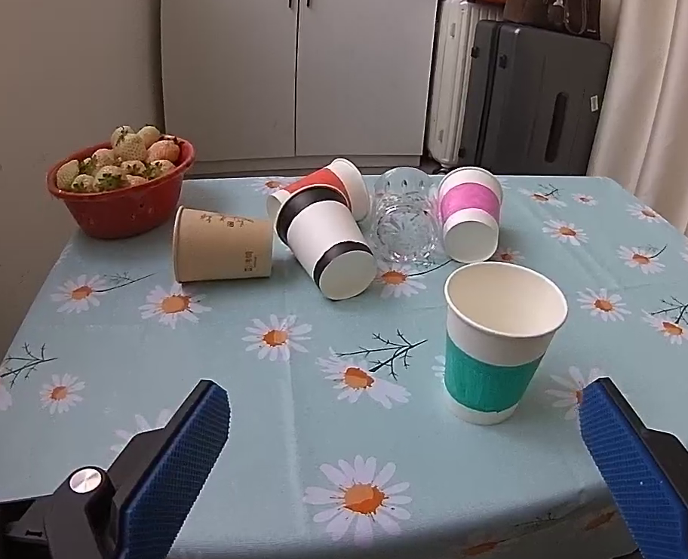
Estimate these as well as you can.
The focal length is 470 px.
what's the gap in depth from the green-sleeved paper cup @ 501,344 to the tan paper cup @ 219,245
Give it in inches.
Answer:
6.0 in
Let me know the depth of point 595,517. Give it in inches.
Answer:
10.4 in
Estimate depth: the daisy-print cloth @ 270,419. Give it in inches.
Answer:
11.8 in
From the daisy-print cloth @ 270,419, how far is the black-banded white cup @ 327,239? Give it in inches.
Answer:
6.3 in
